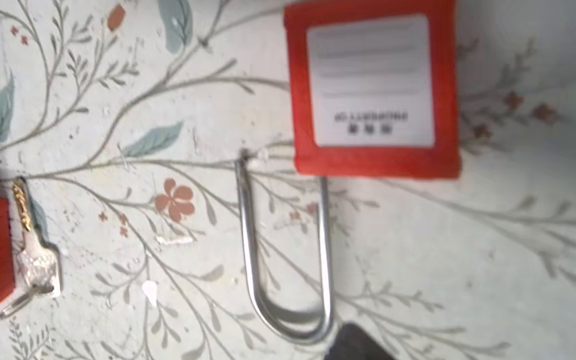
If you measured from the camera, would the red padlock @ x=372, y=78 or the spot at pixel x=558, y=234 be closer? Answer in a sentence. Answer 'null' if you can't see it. For the red padlock @ x=372, y=78 versus the spot at pixel x=558, y=234, closer to the camera is the red padlock @ x=372, y=78.
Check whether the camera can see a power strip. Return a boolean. False
